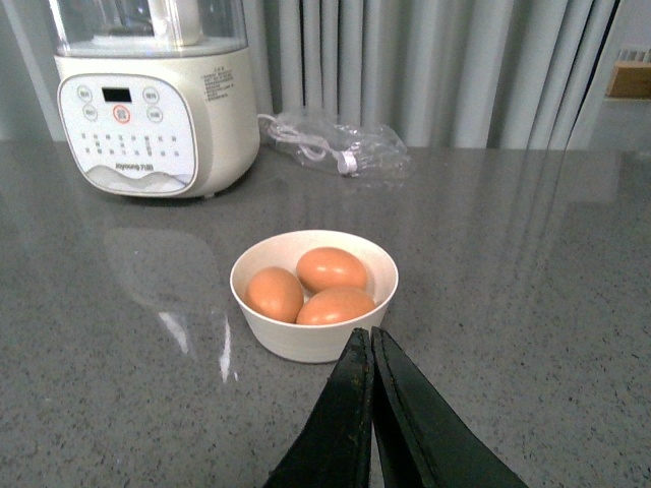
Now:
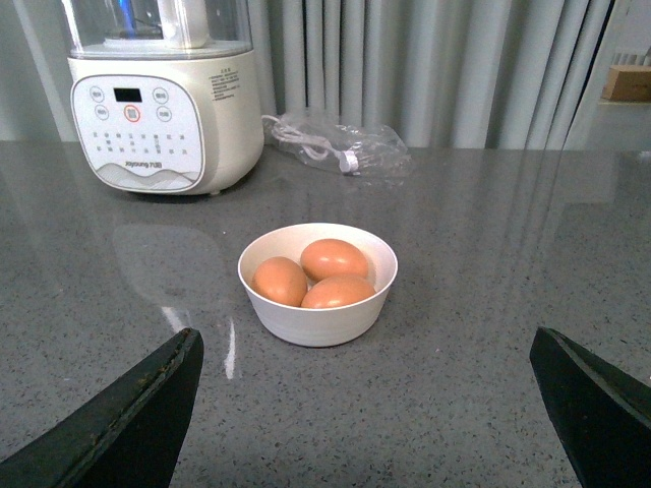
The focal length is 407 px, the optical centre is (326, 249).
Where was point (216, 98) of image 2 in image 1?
[209, 97]
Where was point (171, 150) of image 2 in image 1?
[163, 152]
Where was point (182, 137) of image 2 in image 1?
[174, 139]
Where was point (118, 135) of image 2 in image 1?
[107, 137]
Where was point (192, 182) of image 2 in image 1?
[185, 185]
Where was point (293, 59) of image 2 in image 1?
[290, 57]
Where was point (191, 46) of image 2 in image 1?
[183, 43]
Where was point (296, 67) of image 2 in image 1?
[293, 65]
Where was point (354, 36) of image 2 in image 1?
[352, 32]
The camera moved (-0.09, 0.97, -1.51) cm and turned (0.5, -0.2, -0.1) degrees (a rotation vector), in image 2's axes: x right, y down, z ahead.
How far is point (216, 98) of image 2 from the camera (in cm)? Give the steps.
In image 1: (209, 97)
Lens distortion: small
With the camera's turn undone = (209, 97) rotated by (-0.5, 0.2, 0.1) degrees = (211, 101)
Shift in x = 211 − 216 = -5 px, too small to triangulate
Depth by eye ≈ 45.1 cm
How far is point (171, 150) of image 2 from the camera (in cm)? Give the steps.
In image 1: (163, 152)
Lens distortion: small
With the camera's turn undone = (163, 152) rotated by (-0.5, 0.2, 0.1) degrees = (165, 156)
Shift in x = 165 − 171 = -6 px, too small to triangulate
Depth by eye ≈ 45.7 cm
